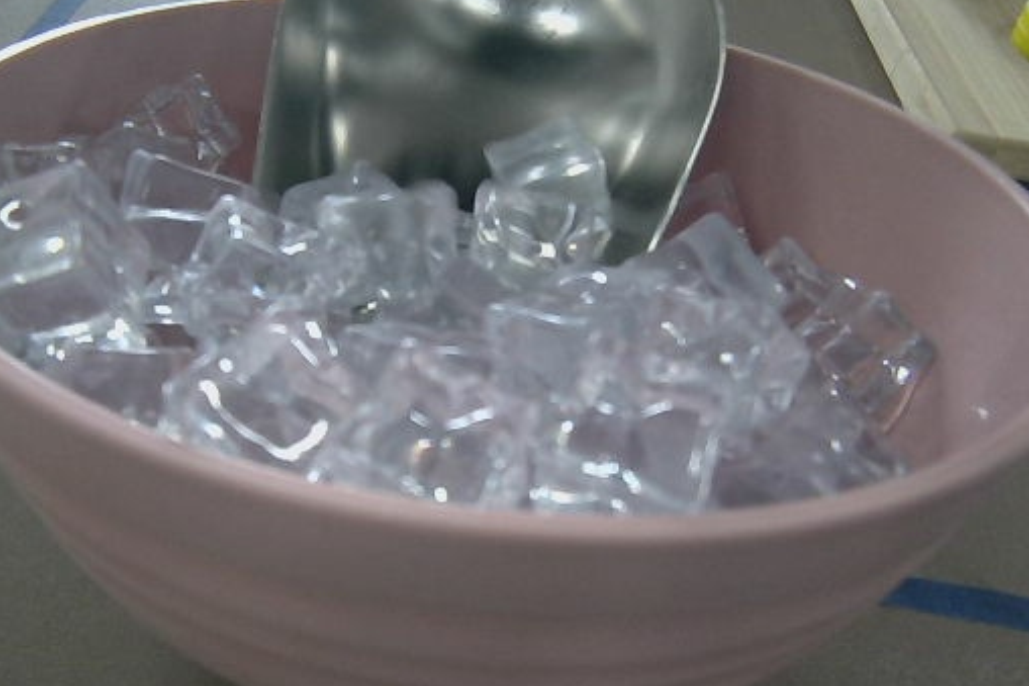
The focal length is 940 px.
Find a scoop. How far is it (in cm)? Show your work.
Location: (457, 17)
Opposite edges: (284, 0), (716, 91)
Size in the image = sqrt((716 - 284)^2 + (91 - 0)^2) = 441 px
Real size: about 10.0 cm
Distance = focal length * real size / size in the image = 940 * 10.0 / 441 = 21.3 cm
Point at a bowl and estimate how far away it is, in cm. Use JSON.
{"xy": [372, 612], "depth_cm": 10.7}
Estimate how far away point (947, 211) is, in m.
0.190
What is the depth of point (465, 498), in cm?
13.4
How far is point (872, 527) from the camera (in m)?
0.109
